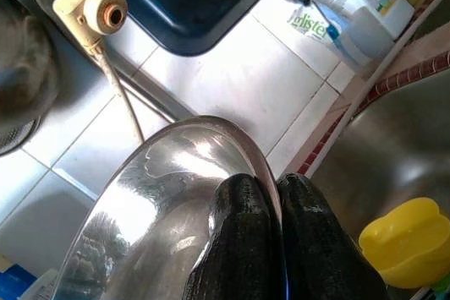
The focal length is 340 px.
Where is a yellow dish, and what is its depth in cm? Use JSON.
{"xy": [412, 244], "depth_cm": 38.2}
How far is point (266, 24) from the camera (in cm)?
56.4
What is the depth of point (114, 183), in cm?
20.2
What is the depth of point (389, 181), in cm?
49.4
